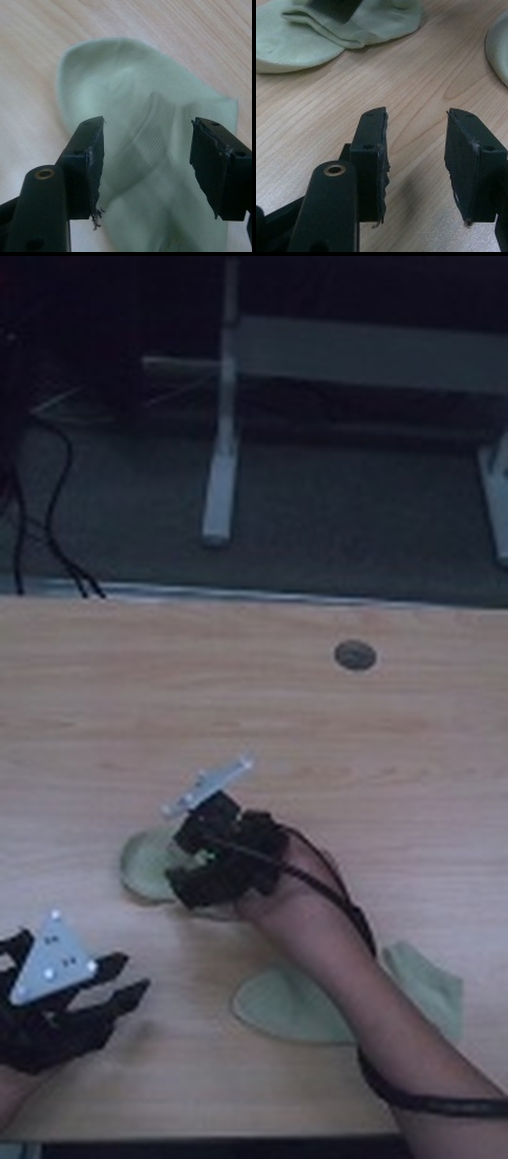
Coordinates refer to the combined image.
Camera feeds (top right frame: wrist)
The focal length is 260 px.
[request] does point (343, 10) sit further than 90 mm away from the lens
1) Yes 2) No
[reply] 1
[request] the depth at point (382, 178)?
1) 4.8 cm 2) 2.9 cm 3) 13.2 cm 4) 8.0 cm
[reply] 4
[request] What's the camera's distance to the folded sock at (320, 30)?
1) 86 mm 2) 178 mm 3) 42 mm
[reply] 2
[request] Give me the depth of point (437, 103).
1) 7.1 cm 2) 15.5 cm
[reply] 2
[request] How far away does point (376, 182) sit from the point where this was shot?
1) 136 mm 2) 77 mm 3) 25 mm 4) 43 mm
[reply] 2
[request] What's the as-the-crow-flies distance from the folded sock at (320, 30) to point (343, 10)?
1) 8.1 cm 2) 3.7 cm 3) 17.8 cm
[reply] 2
